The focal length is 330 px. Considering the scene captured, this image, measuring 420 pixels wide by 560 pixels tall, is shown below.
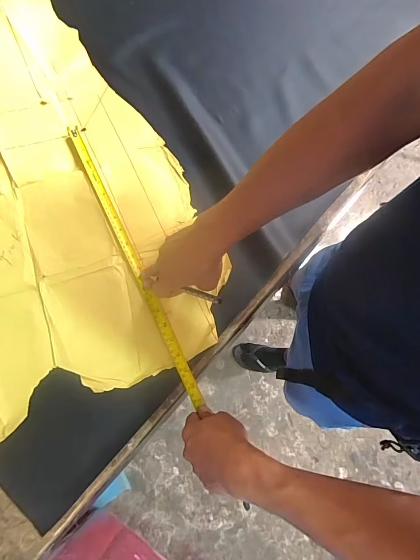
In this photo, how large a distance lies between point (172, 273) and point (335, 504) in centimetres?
30.1

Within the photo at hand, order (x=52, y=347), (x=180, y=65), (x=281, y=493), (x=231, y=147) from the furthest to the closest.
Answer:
(x=180, y=65), (x=231, y=147), (x=52, y=347), (x=281, y=493)

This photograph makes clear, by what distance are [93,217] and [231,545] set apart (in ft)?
4.09

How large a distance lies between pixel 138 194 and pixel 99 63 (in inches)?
12.31

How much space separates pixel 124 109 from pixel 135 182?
17.2 cm

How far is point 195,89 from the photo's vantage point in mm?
659

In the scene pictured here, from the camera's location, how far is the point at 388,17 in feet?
2.39

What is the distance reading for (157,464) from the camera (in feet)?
4.16

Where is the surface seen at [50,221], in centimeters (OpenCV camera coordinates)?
(-27.5, -10.1, 57.1)

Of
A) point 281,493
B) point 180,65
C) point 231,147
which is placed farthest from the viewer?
point 180,65

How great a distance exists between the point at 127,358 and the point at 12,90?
549 mm

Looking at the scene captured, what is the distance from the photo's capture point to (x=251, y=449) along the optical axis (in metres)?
0.35

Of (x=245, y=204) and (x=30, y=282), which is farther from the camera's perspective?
(x=30, y=282)

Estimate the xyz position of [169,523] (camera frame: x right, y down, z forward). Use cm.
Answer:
(-14.6, 87.9, 119.3)

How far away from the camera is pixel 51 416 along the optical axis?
0.47 metres

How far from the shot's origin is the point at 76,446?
1.499 feet

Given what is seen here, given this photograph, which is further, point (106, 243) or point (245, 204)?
point (106, 243)

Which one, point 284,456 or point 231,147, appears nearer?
point 231,147

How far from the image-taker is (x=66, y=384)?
0.49 metres

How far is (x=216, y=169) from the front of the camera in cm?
59.4

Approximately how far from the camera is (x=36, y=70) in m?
0.65

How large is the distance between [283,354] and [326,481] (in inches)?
40.30

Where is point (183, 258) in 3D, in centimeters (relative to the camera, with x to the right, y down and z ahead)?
(-3.4, -2.8, 41.9)
